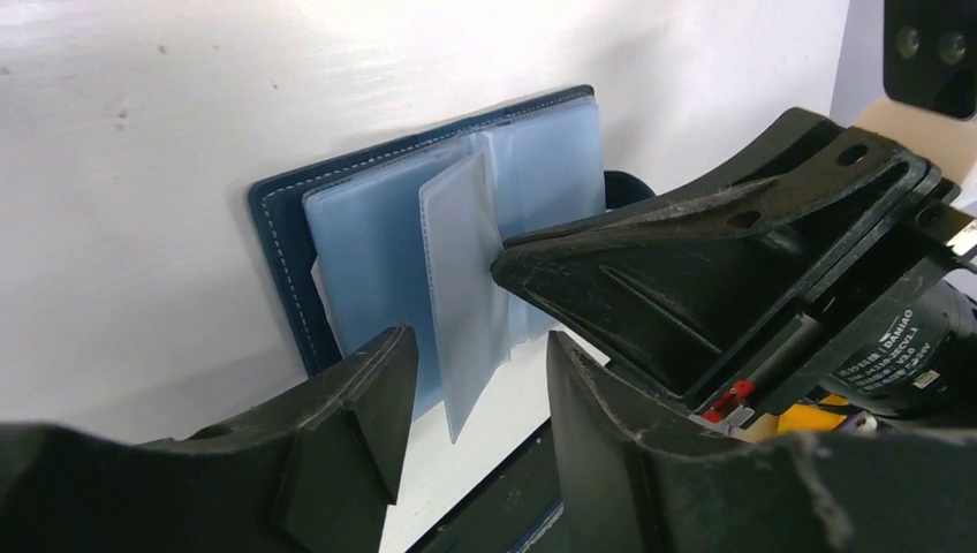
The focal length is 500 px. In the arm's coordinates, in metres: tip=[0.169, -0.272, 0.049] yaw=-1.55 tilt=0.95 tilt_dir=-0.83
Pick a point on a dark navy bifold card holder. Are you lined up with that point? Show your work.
Dark navy bifold card holder: pixel (404, 210)
Where the gripper would land if it went straight down: (444, 322)
Error right in the picture: about 0.001 m
Error up in the picture: about 0.033 m
Picture right, in the arm's axes = (cos(yaw), sin(yaw)) = (cos(-1.55), sin(-1.55)) = (0.021, -1.000)
Picture up, in the arm's axes = (-sin(yaw), cos(yaw)) = (1.000, 0.021)
Move = error right * picture right + error up * picture up = 0.001 * (0.021, -1.000) + 0.033 * (1.000, 0.021) = (0.033, 0.000) m
New position = tip + move = (0.169, -0.272) + (0.033, 0.000) = (0.202, -0.272) m
Distance to move = sqrt(0.033^2 + 0.000^2) = 0.033 m
Lined up (within 0.02 m)? 0.033 >= 0.02, so no
